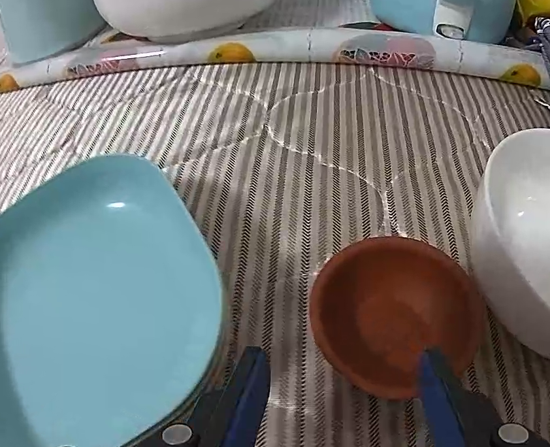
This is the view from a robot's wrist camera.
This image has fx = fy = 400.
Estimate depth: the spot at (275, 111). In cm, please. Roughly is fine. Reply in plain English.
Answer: Its depth is about 28 cm.
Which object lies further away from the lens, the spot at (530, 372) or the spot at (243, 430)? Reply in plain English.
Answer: I think the spot at (530, 372).
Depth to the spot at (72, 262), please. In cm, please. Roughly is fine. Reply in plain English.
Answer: It's 19 cm away.
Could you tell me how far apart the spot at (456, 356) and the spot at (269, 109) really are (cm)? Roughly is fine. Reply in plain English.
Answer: 21 cm or so.
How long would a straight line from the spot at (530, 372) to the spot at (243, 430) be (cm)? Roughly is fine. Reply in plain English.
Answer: Just about 15 cm.
